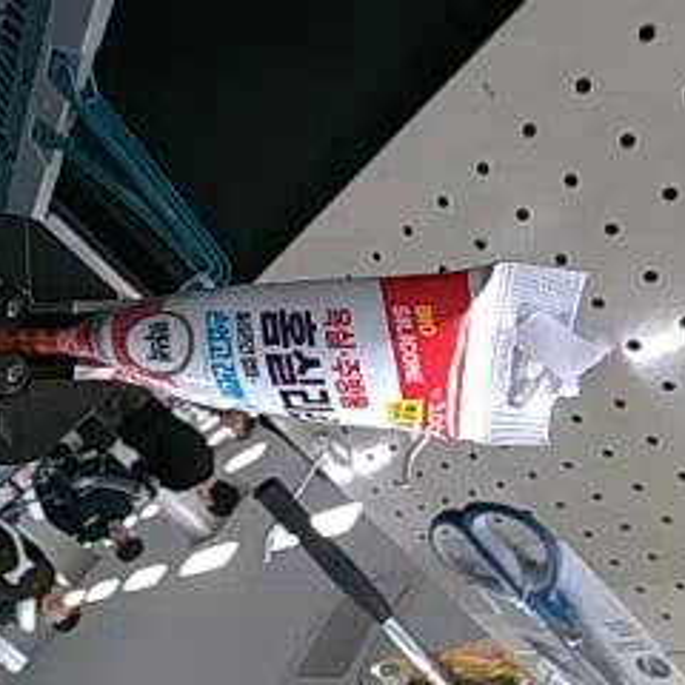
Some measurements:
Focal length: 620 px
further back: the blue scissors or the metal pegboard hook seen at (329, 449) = the metal pegboard hook
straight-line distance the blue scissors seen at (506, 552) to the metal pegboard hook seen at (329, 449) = 0.206 m
